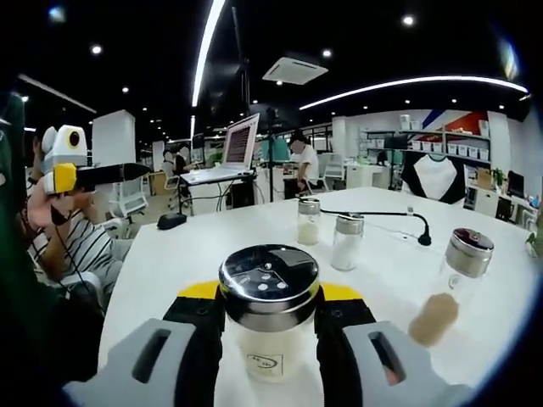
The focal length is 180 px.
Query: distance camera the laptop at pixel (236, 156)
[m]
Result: 0.788 m
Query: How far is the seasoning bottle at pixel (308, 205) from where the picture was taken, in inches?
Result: 13.2 in
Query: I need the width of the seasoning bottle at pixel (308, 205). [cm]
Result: 4.4 cm
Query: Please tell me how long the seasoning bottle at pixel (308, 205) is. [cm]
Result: 9.2 cm
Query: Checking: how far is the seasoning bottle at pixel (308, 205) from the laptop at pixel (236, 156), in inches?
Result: 21.7 in
